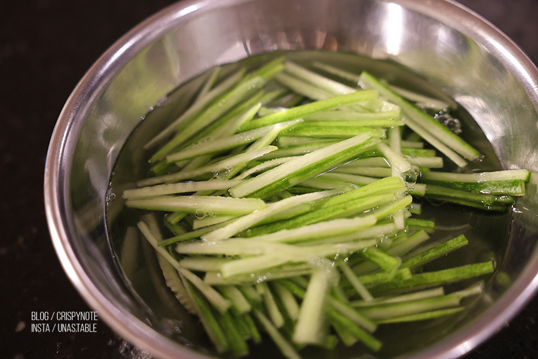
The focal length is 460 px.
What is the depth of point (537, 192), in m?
0.174
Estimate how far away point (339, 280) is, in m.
0.163
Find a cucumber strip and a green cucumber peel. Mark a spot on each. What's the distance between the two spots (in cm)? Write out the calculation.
Cucumber strip: pixel (338, 206), depth ≈ 17.0 cm
Green cucumber peel: pixel (302, 167), depth ≈ 17.9 cm
Gap across the image ≈ 1.9 cm
Depth gap = 17.9 - 17.0 = 0.9 cm
Total distance = √(gap across the image² + depth gap²) = √(1.9² + 0.9²) = 2.1 cm
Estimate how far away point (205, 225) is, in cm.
17.2
